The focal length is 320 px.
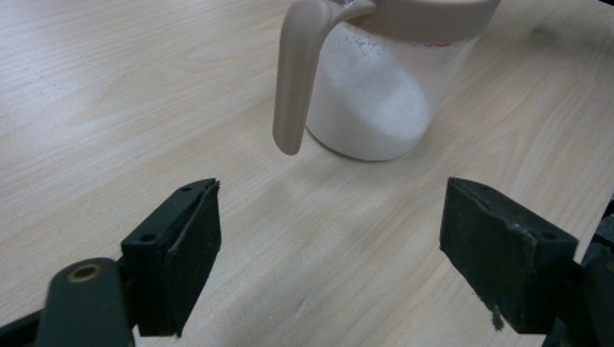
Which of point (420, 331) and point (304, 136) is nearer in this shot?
point (420, 331)

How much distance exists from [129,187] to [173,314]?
111 mm

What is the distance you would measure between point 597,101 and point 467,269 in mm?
256

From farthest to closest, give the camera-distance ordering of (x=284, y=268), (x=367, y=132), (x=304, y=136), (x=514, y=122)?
(x=514, y=122) → (x=304, y=136) → (x=367, y=132) → (x=284, y=268)

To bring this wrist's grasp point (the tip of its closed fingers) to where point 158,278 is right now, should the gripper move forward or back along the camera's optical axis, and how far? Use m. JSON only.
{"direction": "back", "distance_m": 0.049}

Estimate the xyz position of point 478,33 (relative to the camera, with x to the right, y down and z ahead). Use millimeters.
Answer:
(70, -57, 128)

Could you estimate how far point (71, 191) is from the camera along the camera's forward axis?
0.152 meters

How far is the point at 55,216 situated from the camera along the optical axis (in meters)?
0.144

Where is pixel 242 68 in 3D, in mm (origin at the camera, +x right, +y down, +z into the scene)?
(-46, -76, 225)

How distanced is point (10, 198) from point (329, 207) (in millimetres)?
151

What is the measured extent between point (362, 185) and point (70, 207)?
0.474 ft

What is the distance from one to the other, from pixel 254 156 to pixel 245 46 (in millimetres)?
112

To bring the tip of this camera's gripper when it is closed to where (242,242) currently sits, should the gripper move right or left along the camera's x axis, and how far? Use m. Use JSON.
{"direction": "left", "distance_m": 0.039}

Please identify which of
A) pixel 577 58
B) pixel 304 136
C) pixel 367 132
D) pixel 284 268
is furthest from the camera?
pixel 577 58

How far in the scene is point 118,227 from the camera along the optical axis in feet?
0.470

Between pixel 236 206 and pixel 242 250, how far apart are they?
0.024 meters

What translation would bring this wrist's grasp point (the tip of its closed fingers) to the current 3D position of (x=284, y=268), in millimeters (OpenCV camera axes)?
(-20, 35, 26)

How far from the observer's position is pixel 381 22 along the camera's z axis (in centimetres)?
11.7

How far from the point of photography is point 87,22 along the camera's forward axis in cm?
24.2

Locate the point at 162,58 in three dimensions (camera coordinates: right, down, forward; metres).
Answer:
(-0.103, -0.082, 0.223)

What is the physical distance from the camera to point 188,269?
0.075 metres

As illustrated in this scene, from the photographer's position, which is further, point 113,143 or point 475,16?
point 113,143

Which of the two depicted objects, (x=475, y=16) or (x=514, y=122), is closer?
(x=475, y=16)

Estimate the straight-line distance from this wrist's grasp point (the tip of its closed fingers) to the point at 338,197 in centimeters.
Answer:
5.3

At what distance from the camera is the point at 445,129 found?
20.7 cm

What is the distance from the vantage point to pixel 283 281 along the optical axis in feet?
0.447

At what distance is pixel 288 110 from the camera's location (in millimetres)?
133
